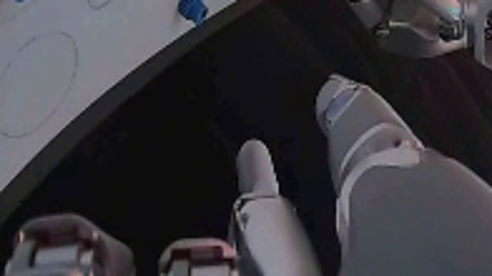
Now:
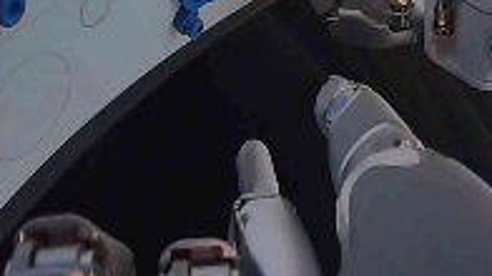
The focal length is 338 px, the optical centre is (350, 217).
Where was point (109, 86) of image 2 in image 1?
[114, 68]
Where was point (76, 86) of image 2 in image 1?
[82, 66]
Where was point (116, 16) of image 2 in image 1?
out of view
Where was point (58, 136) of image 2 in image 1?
[64, 115]
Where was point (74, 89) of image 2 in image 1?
[80, 68]
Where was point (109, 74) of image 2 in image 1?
[114, 55]
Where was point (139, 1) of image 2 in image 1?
out of view
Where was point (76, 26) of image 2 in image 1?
[84, 6]
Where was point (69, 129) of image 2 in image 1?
[74, 108]
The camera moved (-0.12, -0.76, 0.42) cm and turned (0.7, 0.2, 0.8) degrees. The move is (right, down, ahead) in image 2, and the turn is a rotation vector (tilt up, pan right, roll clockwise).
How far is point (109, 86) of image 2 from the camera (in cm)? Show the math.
In image 1: (114, 68)
Lens distortion: too large to triangulate
Depth by eye ≈ 21.4 cm
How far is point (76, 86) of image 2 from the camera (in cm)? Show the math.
In image 1: (82, 66)
Lens distortion: too large to triangulate
Depth by eye ≈ 17.6 cm
